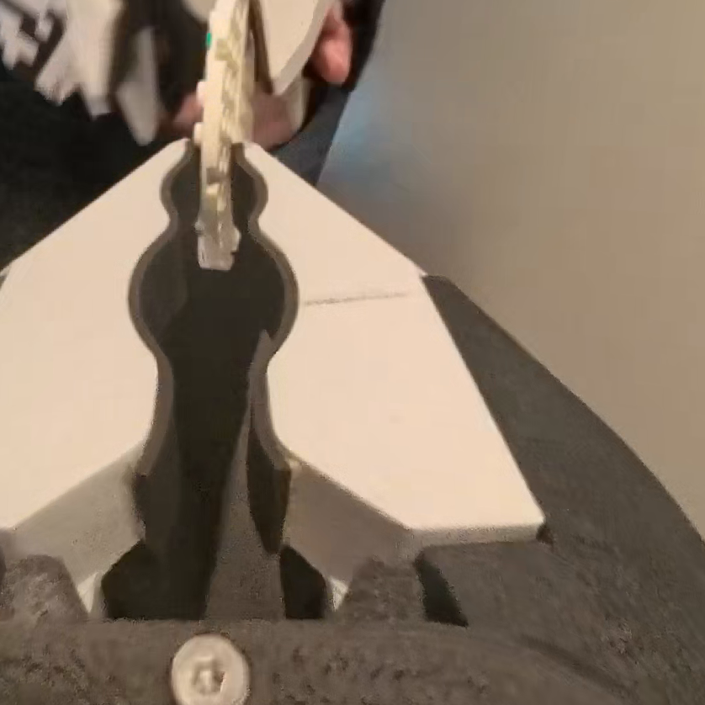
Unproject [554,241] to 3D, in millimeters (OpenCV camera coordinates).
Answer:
(55, -34, 203)

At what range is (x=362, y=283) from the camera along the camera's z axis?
0.10 m

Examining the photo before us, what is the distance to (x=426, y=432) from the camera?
8.0 cm

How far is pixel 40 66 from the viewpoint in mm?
811

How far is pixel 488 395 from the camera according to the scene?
0.09 meters

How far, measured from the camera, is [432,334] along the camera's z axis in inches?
3.59

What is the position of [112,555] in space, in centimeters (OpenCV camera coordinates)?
(-2.7, 2.1, 7.7)

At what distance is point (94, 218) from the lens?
10.0 cm

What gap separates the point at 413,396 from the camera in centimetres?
8.3

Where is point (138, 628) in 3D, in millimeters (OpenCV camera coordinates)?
(-17, 21, 57)

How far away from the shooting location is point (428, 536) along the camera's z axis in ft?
0.23

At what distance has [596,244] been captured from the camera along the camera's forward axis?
0.632ft
